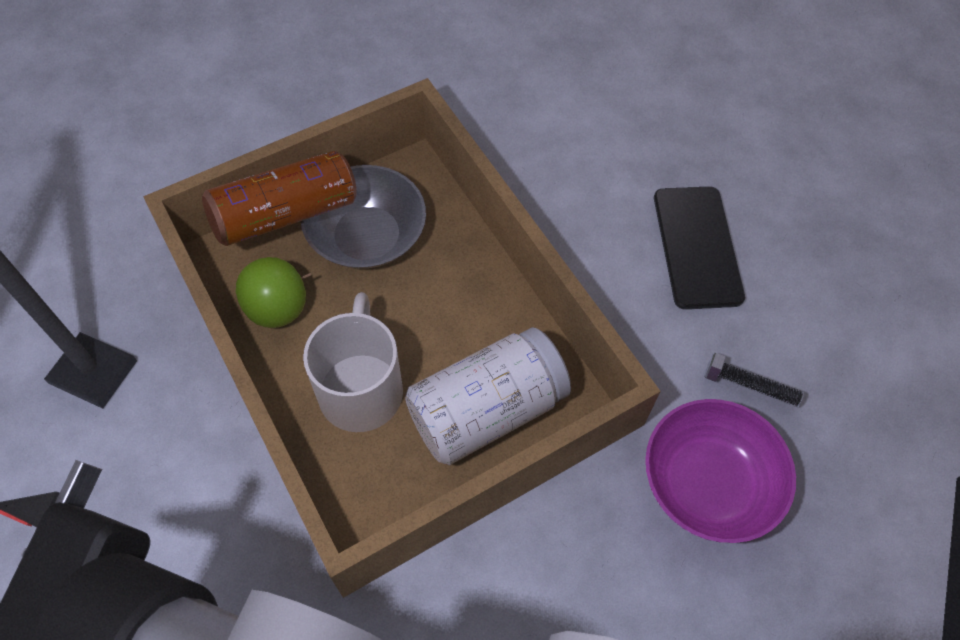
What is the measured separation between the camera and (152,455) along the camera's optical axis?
0.758 meters

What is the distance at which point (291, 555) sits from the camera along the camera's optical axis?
2.355ft

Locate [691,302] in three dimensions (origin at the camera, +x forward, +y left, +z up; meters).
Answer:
(0.831, -0.203, 0.017)

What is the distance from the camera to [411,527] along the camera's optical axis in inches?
25.79

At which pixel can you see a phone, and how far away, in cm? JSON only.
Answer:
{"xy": [698, 248], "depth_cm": 86.1}

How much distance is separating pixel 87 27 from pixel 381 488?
667mm

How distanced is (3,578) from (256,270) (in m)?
0.325

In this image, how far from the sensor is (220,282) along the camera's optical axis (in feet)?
2.757

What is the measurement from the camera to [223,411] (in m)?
0.779

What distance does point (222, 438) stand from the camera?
2.515 ft

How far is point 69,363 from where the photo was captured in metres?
0.783

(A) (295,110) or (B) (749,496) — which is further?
(A) (295,110)

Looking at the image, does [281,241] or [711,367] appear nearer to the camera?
[711,367]

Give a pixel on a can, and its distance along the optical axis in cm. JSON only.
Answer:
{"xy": [279, 197], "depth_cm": 78.2}

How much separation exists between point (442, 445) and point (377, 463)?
0.082 metres

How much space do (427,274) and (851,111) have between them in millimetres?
514

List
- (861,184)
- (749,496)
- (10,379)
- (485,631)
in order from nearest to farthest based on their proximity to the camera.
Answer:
(485,631) < (749,496) < (10,379) < (861,184)

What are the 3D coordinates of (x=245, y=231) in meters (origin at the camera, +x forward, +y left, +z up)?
(0.779, 0.211, 0.080)

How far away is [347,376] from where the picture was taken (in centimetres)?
78.9
